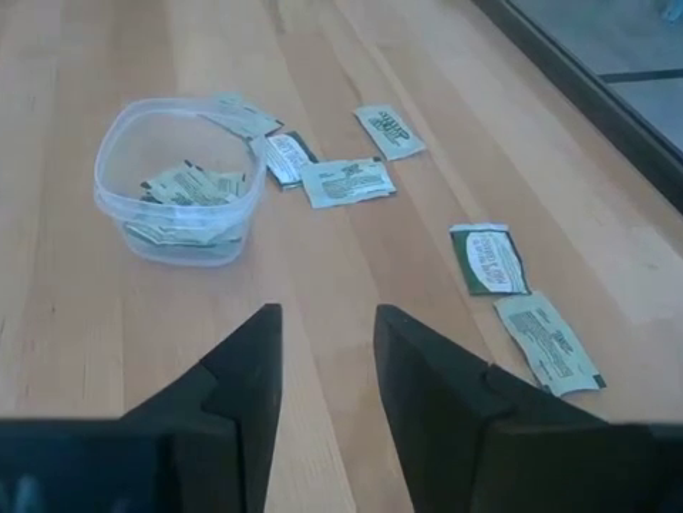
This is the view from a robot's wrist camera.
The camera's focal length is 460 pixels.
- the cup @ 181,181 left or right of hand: Left.
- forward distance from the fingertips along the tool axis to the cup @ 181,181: 153 mm.
